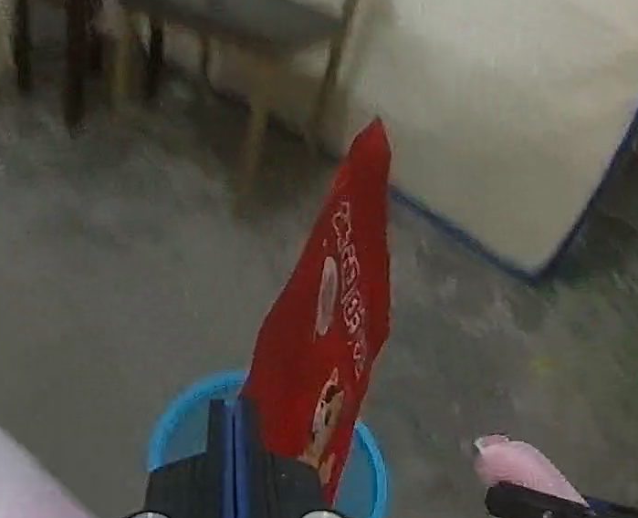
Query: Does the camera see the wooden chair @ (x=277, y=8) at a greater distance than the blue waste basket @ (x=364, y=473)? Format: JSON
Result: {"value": true}
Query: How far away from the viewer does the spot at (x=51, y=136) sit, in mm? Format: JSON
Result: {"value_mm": 1247}
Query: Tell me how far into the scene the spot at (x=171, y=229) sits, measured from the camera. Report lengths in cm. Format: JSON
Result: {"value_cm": 110.7}
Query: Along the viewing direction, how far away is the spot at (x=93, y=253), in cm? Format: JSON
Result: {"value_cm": 99.0}
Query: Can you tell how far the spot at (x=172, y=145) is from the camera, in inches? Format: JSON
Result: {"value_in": 52.9}
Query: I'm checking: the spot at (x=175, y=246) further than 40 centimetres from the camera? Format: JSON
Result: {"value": true}
